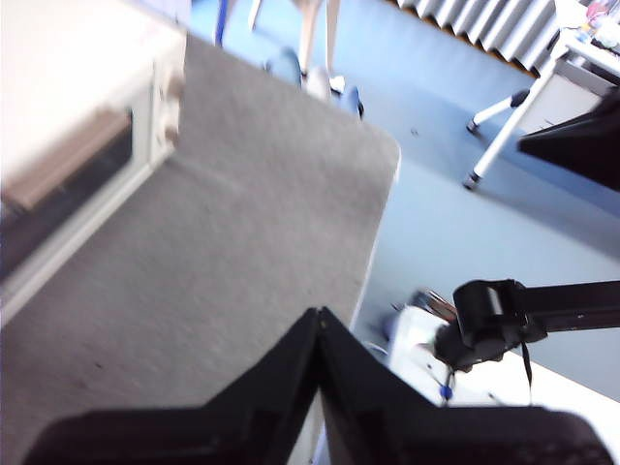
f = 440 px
Range to the spot at pixel 428,151? Give it in cm.
About 220.5 cm.

Range to the spot at pixel 115,340? Give it in cm.
About 48.5 cm.

Range to the spot at pixel 598,404? Give it in cm.
About 64.1 cm.

Range to the spot at pixel 350,317? Give it in cm.
About 60.2 cm.

Range to the spot at pixel 521,325? Give it in cm.
About 47.8 cm.

Range to the spot at pixel 328,387? Give it in cm.
About 10.1 cm.

